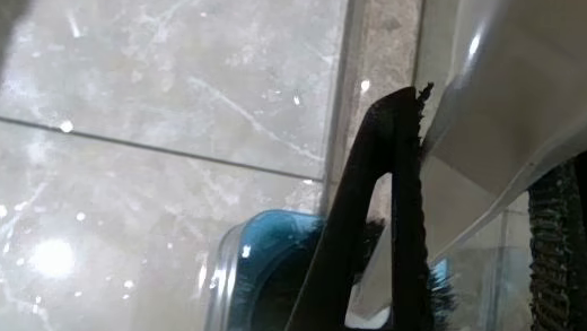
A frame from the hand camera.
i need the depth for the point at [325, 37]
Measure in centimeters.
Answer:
Maybe 53.7 cm.
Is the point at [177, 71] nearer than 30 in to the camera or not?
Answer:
Yes.
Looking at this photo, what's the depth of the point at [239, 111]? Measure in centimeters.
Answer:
51.8 cm, roughly.
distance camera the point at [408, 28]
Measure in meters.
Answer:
Somewhere near 0.498 m.
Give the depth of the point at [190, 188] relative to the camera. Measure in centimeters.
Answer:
Looks like 50.5 cm.
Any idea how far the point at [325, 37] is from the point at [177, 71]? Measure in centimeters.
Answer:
They're about 10.8 cm apart.
